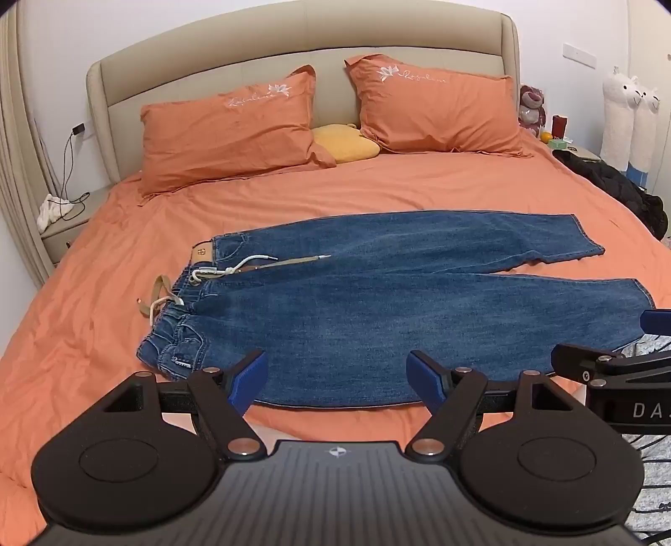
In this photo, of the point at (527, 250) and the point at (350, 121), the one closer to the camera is the point at (527, 250).
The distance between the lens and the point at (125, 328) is 0.450m.
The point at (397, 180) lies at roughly 0.784m from the camera.
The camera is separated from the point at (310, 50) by 0.920m.
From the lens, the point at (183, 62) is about 0.859m away.
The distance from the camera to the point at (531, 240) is 0.551m.
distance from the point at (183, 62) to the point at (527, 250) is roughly 1.262m
